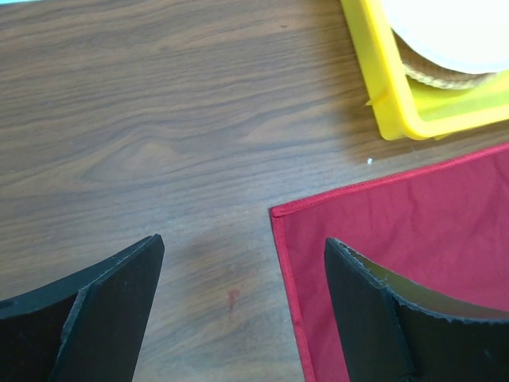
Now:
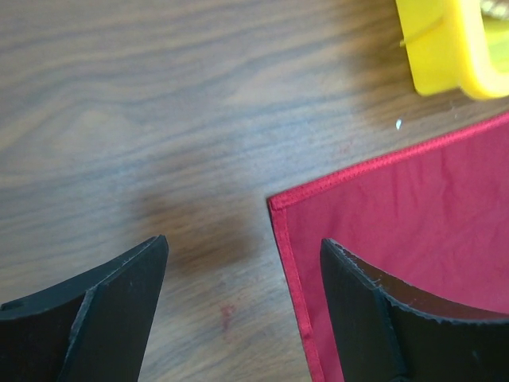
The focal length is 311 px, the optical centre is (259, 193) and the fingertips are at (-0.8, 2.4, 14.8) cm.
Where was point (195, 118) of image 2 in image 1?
[219, 150]
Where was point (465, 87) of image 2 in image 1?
[405, 132]
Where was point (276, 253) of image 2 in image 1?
[274, 252]
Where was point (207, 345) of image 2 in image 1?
[216, 322]
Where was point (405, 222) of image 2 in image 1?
[379, 235]
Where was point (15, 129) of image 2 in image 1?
[102, 152]
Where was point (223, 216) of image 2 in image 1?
[234, 220]
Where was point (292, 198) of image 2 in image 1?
[288, 210]
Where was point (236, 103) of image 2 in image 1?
[248, 141]
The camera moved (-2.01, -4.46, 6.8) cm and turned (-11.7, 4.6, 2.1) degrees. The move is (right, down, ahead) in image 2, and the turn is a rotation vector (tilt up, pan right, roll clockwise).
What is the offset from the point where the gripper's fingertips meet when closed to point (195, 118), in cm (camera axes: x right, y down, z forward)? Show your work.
In image 1: (219, 150)
Lens distortion: small
Corrected for the turn = (219, 150) rotated by (11.7, -4.6, -2.1) degrees = (188, 83)
Parallax in y = 83 − 118 = -35 px
Pixels from centre = 83 − 193 = -110 px
Depth = (focal length × move down − pixels from centre × move ahead) / parallax = (311 × (-4.46) − (-110) × 6.8) / (-35) = (-1387.06 − (-748)) / (-35) = -639.06 / (-35) = 18.3 cm
Right of the camera = (x − centre x) × depth / focal length = (195 − 259) × 18.3 / 311 = -3.8 cm
Down from the camera = (y − centre y) × depth / focal length = (118 − 193) × 18.3 / 311 = -4.4 cm
Offset = (right, down, depth) − fingertips = (-3.8, -4.4, 18.3) − (-0.8, 2.4, 14.8) = (-3.0, -6.8, 3.5) cm
Between the fingers? no
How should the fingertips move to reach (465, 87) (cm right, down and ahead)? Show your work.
In image 1: (405, 132)
Lens distortion: small
Corrected for the turn = (405, 132) rotated by (11.7, -4.6, -2.1) degrees = (380, 61)
Parallax in x = 380 − 465 = -85 px
Pixels from centre = 380 − 259 = 121 px
Depth = (focal length × move right − pixels from centre × move ahead) / parallax = (311 × (-2.01) − 121 × 6.8) / (-85) = (-625.11 − 822.8) / (-85) = -1447.91 / (-85) = 17.0 cm
Right of the camera ≈ 11.4 cm
Down from the camera ≈ -5.9 cm
Offset = (right, down, depth) − fingertips = (11.4, -5.9, 17.0) − (-0.8, 2.4, 14.8) = (12.2, -8.3, 2.2) cm
Between the fingers? no
